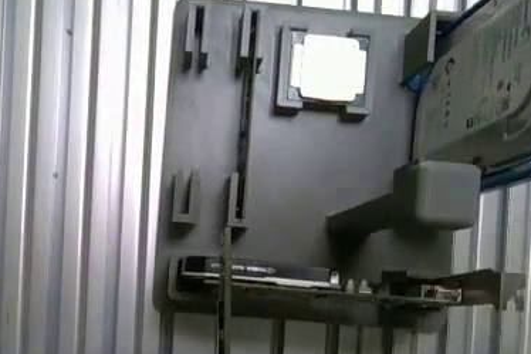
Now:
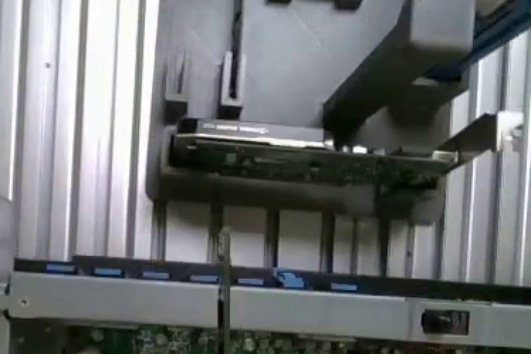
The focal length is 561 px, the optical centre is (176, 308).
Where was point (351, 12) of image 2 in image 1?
[355, 125]
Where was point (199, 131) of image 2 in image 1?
[207, 270]
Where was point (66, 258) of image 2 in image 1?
out of view
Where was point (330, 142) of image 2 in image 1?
[335, 279]
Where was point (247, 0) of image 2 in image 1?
[254, 114]
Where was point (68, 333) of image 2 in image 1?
out of view
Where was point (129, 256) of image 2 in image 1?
out of view
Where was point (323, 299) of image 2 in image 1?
out of view
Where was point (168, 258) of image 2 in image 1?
out of view
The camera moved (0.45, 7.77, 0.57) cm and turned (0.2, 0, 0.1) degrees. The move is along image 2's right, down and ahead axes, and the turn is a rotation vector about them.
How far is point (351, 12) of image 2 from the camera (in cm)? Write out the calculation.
Same point in image 1: (355, 125)
Lens distortion: small
Corrected for the turn = (355, 125) rotated by (-0.2, 0, -0.1) degrees = (354, 127)
Parallax in y = 127 - 12 = 115 px
Pixels from centre = 127 - 308 = -181 px
Depth = (focal length · move down - pixels from centre · move ahead) / parallax = (561 · 7.77 - (-181) · 0.57) / 115 = (4358.97 - (-103.17)) / 115 = 4462.14 / 115 = 38.8 cm
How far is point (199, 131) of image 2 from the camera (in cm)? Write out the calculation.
Same point in image 1: (207, 270)
Lens distortion: small
Corrected for the turn = (207, 270) rotated by (-0.2, 0, -0.1) degrees = (207, 272)
Parallax in y = 272 - 131 = 141 px
Pixels from centre = 272 - 308 = -36 px
Depth = (focal length · move down - pixels from centre · move ahead) / parallax = (561 · 7.77 - (-36) · 0.57) / 141 = (4358.97 - (-20.52)) / 141 = 4379.49 / 141 = 31.1 cm
